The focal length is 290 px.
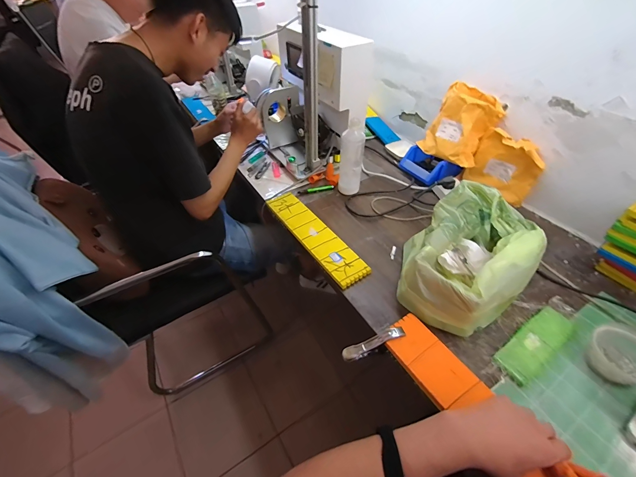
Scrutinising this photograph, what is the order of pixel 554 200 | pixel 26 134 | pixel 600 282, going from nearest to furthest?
pixel 600 282 → pixel 554 200 → pixel 26 134

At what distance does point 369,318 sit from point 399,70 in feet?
2.761

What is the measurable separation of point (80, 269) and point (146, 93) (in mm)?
417

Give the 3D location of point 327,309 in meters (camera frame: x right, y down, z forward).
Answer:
(0.039, 0.309, 1.240)

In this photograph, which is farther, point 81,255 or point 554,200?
point 554,200

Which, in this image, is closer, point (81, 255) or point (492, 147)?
point (81, 255)

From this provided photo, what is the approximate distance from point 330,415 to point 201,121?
127.0cm

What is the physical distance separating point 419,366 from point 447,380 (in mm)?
45

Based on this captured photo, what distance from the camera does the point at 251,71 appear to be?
1.108 metres

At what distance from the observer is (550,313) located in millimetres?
549

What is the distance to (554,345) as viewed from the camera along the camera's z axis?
0.504 metres

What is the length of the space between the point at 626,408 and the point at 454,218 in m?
0.398

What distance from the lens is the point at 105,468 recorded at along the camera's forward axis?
108.9cm

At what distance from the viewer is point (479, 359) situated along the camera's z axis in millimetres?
503

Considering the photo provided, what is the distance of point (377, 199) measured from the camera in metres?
0.816

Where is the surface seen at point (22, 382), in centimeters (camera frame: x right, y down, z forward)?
(-70.6, 34.3, 68.3)

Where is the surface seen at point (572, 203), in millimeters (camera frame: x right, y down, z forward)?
(637, -87, 716)

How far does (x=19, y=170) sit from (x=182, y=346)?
82.6 cm

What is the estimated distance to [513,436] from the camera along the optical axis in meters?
0.346

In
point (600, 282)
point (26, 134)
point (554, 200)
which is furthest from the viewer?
point (26, 134)

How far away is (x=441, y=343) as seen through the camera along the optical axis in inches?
19.68

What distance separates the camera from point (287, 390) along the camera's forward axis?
1102 mm

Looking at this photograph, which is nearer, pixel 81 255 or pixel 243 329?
pixel 81 255
